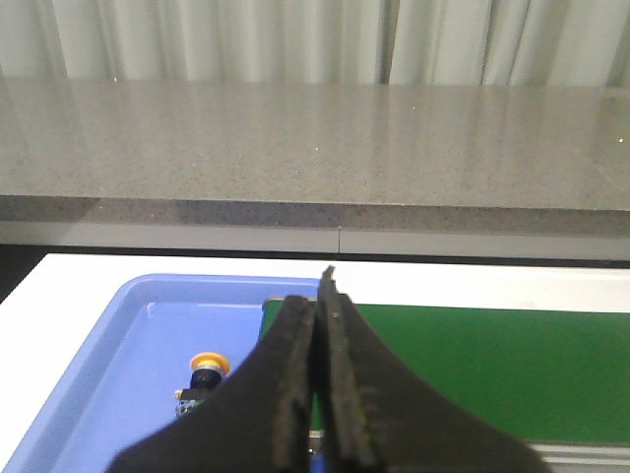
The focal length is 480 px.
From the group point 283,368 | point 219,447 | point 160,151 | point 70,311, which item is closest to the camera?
point 219,447

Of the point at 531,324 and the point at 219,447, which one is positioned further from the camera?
the point at 531,324

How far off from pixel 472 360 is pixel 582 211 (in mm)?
309

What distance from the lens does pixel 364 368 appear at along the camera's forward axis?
0.082 metres

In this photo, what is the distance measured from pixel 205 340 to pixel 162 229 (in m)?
0.198

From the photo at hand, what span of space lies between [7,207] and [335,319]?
2.272 feet

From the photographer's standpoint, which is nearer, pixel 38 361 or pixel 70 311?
pixel 38 361

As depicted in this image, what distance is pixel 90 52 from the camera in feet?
3.934

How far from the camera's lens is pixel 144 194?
0.647 metres

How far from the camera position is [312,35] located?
1.137 m

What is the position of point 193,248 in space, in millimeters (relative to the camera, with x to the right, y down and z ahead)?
(-174, 48, 685)

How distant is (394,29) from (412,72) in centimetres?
11.5

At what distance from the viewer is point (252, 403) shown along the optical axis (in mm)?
72

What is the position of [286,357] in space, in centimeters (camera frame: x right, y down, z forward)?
(-0.5, 2.6, 8.7)

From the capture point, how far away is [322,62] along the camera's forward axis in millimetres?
1185

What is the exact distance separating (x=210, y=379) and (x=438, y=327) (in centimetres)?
22.0

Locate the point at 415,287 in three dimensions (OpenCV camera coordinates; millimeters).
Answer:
(130, 94, 629)

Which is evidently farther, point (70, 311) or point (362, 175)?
point (362, 175)

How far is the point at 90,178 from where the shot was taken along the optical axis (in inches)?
27.14

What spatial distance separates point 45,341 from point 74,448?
155 millimetres

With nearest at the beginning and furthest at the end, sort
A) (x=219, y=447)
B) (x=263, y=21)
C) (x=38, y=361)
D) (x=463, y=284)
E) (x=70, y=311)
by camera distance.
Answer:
1. (x=219, y=447)
2. (x=38, y=361)
3. (x=70, y=311)
4. (x=463, y=284)
5. (x=263, y=21)

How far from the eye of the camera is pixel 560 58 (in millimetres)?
1173

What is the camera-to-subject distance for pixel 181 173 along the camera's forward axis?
0.708 m
